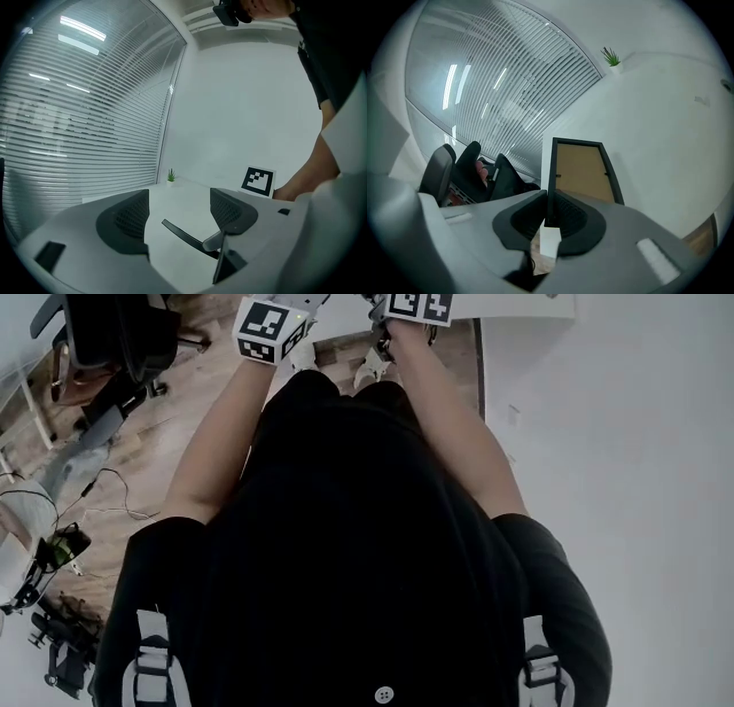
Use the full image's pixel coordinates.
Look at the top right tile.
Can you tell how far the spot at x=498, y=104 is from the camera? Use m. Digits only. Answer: 0.471
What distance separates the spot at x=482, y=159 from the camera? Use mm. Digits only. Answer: 538
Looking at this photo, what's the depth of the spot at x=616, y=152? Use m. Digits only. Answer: 0.170
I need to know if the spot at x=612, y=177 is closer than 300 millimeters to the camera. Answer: Yes
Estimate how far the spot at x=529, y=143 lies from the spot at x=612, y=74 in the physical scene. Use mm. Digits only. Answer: 703
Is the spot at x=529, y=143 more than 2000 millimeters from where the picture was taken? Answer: No
